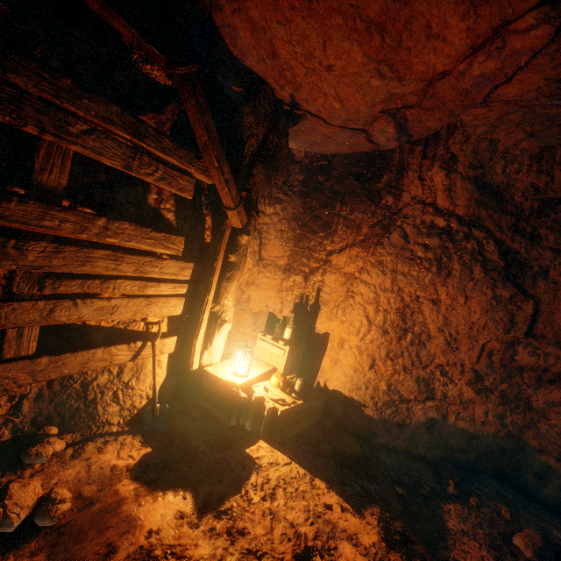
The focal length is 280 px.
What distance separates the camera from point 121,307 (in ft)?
9.87

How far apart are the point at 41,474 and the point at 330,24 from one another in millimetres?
4852

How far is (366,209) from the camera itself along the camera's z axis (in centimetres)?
495

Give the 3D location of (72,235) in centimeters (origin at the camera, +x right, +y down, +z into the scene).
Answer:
(-181, -39, 243)

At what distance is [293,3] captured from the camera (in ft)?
7.91

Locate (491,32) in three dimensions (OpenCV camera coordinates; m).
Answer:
(1.60, -1.88, 2.12)

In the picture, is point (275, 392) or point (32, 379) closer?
point (32, 379)

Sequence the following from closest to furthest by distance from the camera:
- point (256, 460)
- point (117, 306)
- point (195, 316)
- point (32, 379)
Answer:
point (32, 379) < point (117, 306) < point (256, 460) < point (195, 316)

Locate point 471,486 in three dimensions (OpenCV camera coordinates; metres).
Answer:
(2.64, 2.86, 3.89)

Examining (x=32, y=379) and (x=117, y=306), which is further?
(x=117, y=306)

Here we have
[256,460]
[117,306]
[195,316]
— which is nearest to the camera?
[117,306]

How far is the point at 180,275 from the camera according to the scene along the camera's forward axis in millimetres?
3598

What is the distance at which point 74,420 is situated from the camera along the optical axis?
120 inches

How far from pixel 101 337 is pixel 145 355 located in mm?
532

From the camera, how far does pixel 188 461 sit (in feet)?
9.61

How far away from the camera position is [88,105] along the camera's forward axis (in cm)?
228

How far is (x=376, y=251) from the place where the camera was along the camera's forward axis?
4613mm

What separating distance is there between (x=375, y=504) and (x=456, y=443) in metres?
2.04

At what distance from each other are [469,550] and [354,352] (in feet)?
8.12

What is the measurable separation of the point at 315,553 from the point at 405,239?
394 centimetres

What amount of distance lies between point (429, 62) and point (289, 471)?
4407 mm

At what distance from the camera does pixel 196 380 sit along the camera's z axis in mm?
4344
